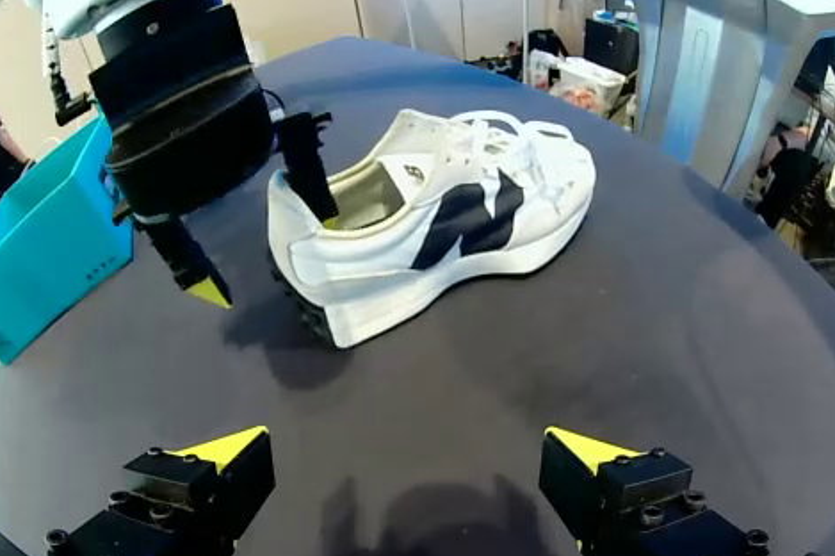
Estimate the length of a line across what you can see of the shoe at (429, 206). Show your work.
True span ≈ 12.5 cm
Edges: (394, 121), (460, 279)
Span in the image = √((460 − 394)² + (279 − 121)²) = 171 px
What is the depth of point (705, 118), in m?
0.493
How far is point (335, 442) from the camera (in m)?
0.228
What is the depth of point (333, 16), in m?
1.729
